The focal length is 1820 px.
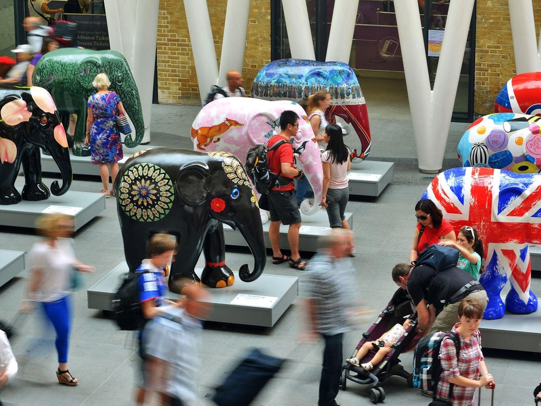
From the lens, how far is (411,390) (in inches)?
519

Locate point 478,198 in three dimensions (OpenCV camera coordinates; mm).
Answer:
(1645, -35, 14398)

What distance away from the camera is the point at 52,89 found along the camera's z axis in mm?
23234

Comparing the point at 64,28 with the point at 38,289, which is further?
the point at 64,28

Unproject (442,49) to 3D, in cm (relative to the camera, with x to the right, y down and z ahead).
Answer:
(219, -194, 2317)

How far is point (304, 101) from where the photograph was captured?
819 inches

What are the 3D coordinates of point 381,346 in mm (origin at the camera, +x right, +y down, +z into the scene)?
(795, 1025, 13039)

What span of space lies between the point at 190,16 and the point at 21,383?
1276 cm

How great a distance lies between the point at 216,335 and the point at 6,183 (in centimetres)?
548

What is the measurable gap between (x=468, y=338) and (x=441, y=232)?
2896 mm

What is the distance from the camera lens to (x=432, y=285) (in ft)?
42.3

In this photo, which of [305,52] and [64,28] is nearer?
[305,52]

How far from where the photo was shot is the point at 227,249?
1902cm

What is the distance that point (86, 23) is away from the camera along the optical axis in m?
34.0

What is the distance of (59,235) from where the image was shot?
1230cm

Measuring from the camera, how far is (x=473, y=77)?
100 ft

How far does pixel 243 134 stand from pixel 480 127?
8.06ft

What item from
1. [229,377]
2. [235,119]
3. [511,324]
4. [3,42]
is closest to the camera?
[229,377]

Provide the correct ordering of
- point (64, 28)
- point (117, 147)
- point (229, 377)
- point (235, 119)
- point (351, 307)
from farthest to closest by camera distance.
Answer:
1. point (64, 28)
2. point (117, 147)
3. point (235, 119)
4. point (351, 307)
5. point (229, 377)

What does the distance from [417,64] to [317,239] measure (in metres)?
5.53

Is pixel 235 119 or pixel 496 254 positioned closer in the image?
pixel 496 254

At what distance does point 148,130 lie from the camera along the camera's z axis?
1072 inches

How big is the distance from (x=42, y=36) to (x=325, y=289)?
14.6m
